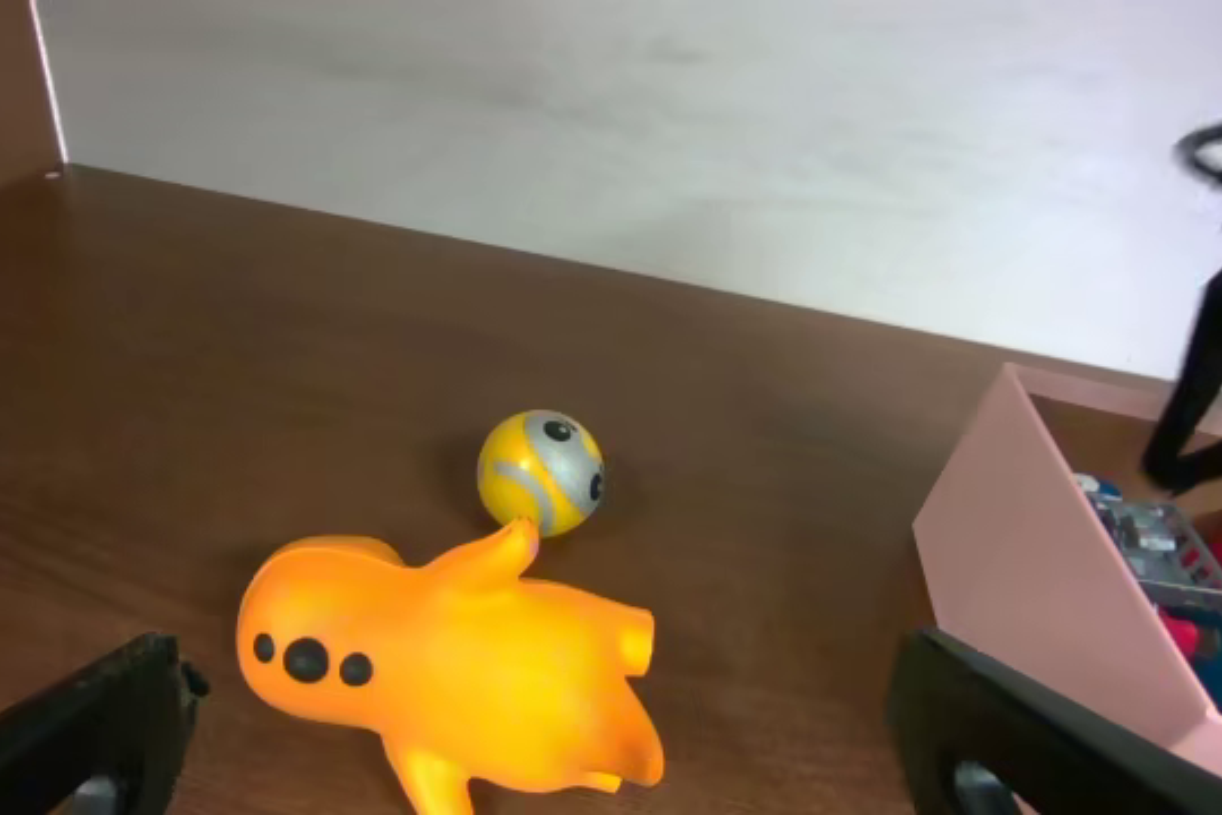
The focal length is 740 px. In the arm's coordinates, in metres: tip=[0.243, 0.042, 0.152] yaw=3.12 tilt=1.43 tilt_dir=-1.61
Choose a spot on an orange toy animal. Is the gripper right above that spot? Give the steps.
Orange toy animal: at (460, 657)
Where the gripper would land: below the image
Error right in the image: about -0.011 m
Error up in the image: about 0.077 m
Image right, in the arm's axes = (cos(yaw), sin(yaw)) = (cos(3.12), sin(3.12)) = (-1.000, 0.022)
Image up, in the arm's axes = (-sin(yaw), cos(yaw)) = (-0.022, -1.000)
Move = error right * image right + error up * image up = -0.011 * (-1.000, 0.022) + 0.077 * (-0.022, -1.000) = (0.009, -0.077) m
New position = tip + move = (0.243, 0.042) + (0.009, -0.077) = (0.252, -0.035) m
Length of the move = sqrt(0.009^2 + (-0.077)^2) = 0.078 m
Lined up (within 0.02 m)? 0.078 >= 0.02, so no
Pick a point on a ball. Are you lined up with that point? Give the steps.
Ball: at (539, 462)
Where the gripper would land: below the image
Error right in the image: about 0.012 m
Error up in the image: about 0.180 m
Image right, in the arm's axes = (cos(yaw), sin(yaw)) = (cos(3.12), sin(3.12)) = (-1.000, 0.022)
Image up, in the arm's axes = (-sin(yaw), cos(yaw)) = (-0.022, -1.000)
Move = error right * image right + error up * image up = 0.012 * (-1.000, 0.022) + 0.180 * (-0.022, -1.000) = (-0.016, -0.180) m
New position = tip + move = (0.243, 0.042) + (-0.016, -0.180) = (0.227, -0.138) m
Length of the move = sqrt((-0.016)^2 + (-0.180)^2) = 0.181 m
Lined up (within 0.02 m)? 0.181 >= 0.02, so no
